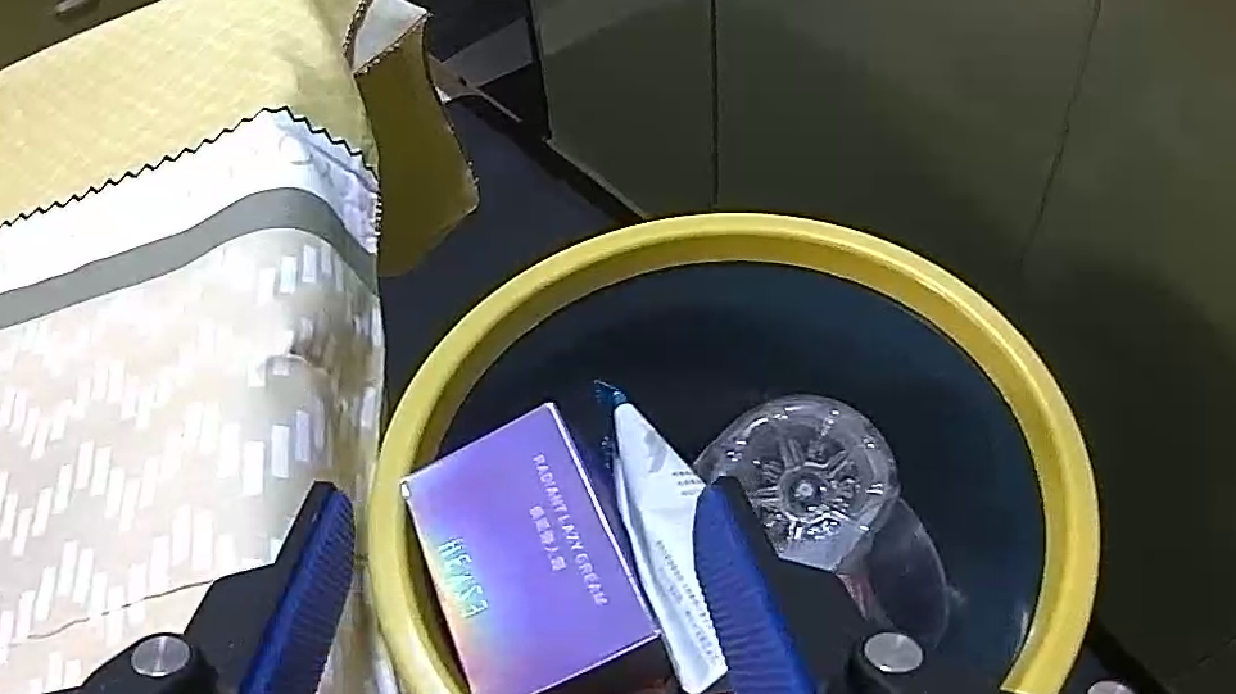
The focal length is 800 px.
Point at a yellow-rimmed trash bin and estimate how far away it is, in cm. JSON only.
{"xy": [716, 313], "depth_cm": 30.9}
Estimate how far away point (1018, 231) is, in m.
0.56
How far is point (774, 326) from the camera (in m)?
0.30
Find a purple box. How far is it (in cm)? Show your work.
Position in the image: (532, 574)
Edge pixels: (443, 611), (621, 542)
Span in pixels = √((621 − 443)² + (611 − 542)²) = 191 px
Actual span ≈ 5.2 cm
Depth = focal length × actual span / span in pixels = 800 × 5.2 / 191 = 21.8 cm
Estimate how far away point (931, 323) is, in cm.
26.6
